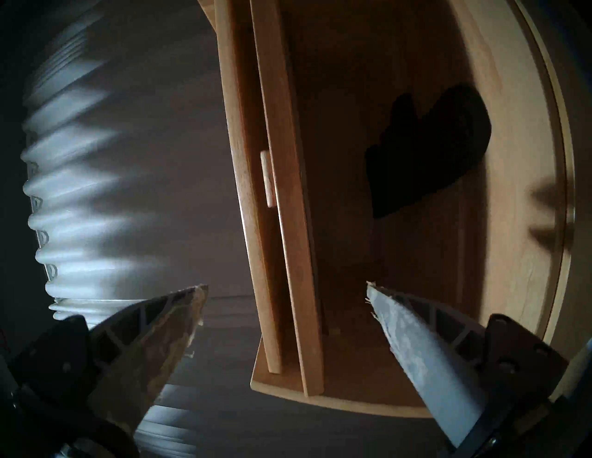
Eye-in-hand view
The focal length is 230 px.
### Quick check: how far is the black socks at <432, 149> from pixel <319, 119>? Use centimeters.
approx. 27.1 centimeters

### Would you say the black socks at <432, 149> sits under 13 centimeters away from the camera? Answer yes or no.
no

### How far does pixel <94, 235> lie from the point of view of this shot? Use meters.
approx. 1.094 meters

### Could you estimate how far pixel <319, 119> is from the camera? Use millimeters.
approx. 431 millimeters

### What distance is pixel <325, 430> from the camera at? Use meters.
approx. 1.130 meters

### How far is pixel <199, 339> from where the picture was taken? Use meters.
approx. 1.092 meters

